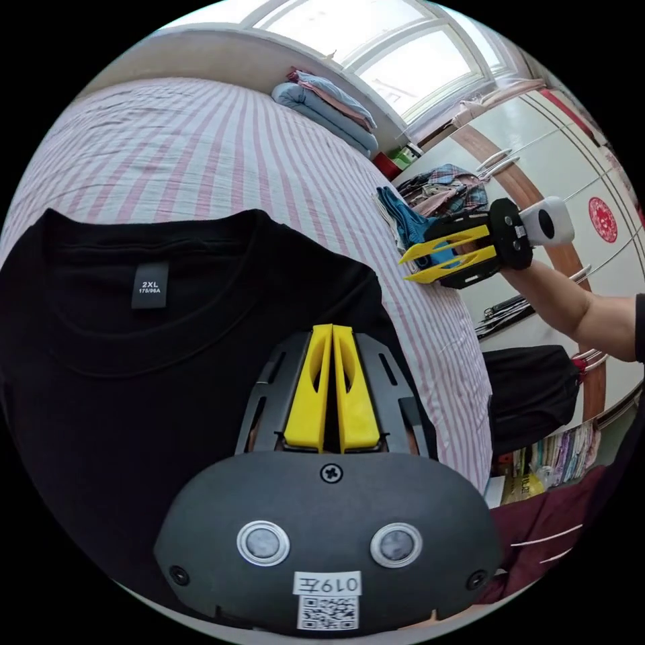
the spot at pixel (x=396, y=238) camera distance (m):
0.46
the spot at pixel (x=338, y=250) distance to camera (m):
0.27
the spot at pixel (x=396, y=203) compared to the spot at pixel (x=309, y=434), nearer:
spot at pixel (x=309, y=434)
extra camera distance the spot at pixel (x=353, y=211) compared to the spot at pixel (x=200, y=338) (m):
0.25
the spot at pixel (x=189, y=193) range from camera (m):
0.15
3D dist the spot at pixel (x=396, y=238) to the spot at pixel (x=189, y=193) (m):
0.48
